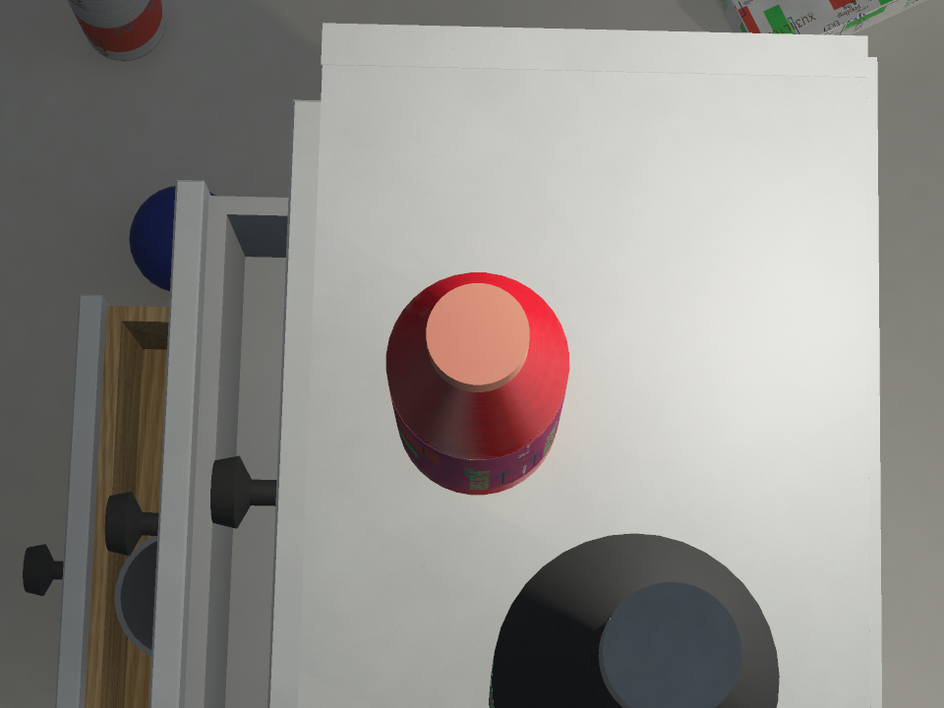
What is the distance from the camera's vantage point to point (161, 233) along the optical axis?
1386 mm

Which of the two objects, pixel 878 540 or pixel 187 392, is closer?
pixel 878 540

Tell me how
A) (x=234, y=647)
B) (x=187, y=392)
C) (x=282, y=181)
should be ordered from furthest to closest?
1. (x=282, y=181)
2. (x=234, y=647)
3. (x=187, y=392)

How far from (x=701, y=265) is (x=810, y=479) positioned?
85 mm

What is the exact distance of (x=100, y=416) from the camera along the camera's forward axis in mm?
1210

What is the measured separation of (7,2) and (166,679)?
0.682m

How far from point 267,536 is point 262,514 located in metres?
0.010

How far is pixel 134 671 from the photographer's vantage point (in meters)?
1.266

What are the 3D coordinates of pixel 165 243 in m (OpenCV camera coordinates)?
(-0.185, -0.067, 1.386)

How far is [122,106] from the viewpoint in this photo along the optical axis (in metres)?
1.469

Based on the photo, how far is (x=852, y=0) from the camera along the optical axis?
1.444 metres

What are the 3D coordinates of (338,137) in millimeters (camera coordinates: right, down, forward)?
(-48, -78, 829)

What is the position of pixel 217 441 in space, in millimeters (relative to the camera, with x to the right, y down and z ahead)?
(-107, 37, 972)

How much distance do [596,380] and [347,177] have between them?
0.115 metres

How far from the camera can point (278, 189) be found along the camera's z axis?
4.786 feet

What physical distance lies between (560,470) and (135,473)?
0.524 meters

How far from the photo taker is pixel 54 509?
55.96 inches

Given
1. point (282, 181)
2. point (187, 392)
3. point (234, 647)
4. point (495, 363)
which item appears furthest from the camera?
point (282, 181)

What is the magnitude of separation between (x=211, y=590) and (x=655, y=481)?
241 mm

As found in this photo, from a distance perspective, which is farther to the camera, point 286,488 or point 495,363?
point 286,488

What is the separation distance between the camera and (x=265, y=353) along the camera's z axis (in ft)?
3.461

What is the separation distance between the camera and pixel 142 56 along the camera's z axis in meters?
1.471

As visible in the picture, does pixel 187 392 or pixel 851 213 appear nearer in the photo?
pixel 851 213
